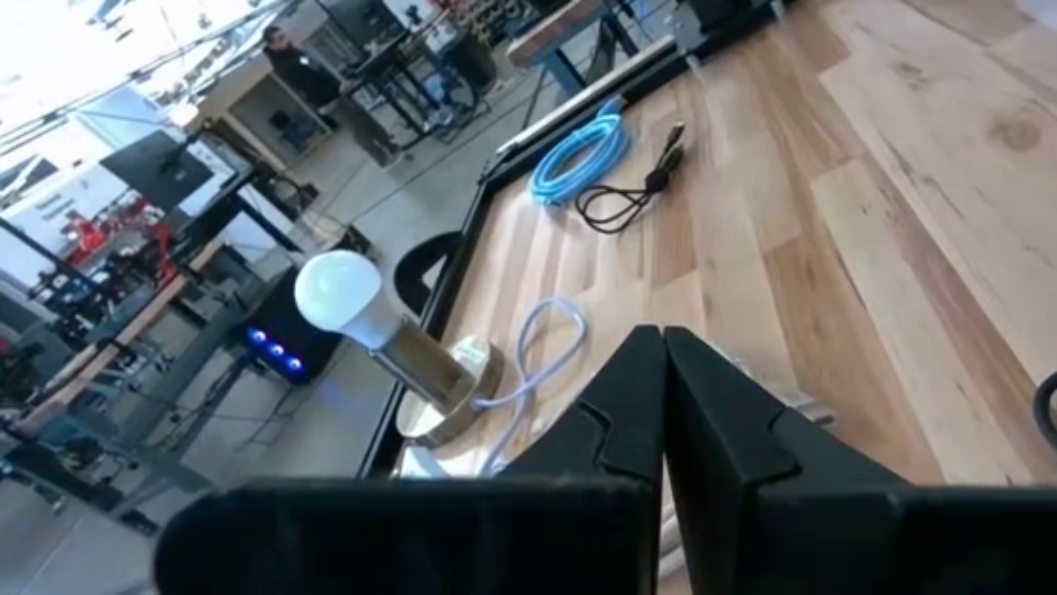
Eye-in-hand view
the white bulb at (343,300) breadth (cm):
5.3
the white bulb at (343,300) camera range (cm):
42.7
object length the white bulb at (343,300) (cm):
7.5
